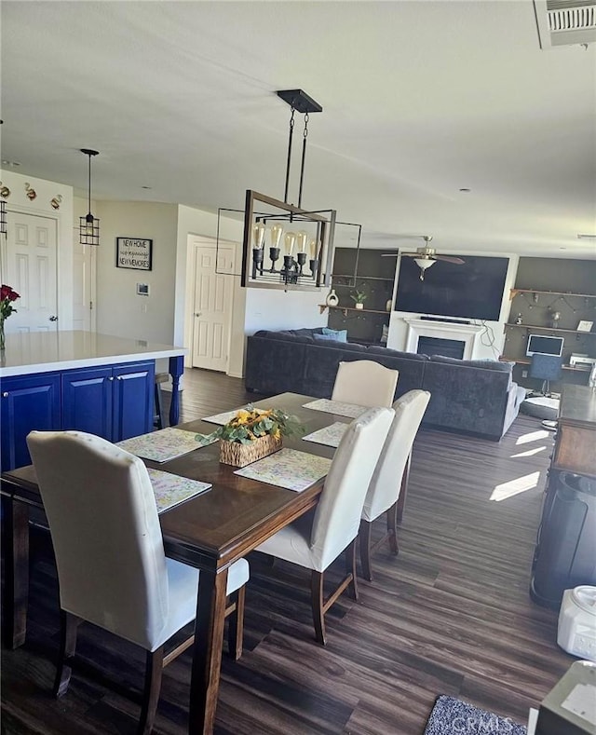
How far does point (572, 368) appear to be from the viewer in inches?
330

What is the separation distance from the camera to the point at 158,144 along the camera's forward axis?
11.5ft

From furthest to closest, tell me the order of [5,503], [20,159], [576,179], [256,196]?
[20,159] > [576,179] > [256,196] > [5,503]

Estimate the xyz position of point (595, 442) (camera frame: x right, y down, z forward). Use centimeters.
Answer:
(151, 38, 245)

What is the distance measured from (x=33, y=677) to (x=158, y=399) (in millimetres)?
2572

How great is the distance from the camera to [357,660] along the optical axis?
2.05 metres

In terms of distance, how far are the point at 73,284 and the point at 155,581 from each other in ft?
17.9

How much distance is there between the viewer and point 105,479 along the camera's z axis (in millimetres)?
1369

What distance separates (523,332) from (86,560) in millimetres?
9002

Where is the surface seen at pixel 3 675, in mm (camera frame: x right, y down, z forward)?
(-1119, 1170, 1828)

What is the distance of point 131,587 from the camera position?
1480 mm

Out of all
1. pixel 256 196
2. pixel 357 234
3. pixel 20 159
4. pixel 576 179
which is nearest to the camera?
pixel 256 196

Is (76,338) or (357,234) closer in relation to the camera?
(76,338)

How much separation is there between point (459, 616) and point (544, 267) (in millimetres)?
8040

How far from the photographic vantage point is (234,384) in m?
7.25

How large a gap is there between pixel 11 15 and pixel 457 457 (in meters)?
4.54

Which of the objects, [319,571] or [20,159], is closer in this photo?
[319,571]

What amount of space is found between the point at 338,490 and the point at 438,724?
2.94ft

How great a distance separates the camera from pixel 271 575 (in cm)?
262

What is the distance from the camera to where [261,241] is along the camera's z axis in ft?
8.05

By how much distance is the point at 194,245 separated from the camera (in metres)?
7.93

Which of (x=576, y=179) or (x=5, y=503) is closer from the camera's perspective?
(x=5, y=503)

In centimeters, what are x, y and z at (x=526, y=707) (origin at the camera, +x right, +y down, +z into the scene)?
(88, 132, 186)
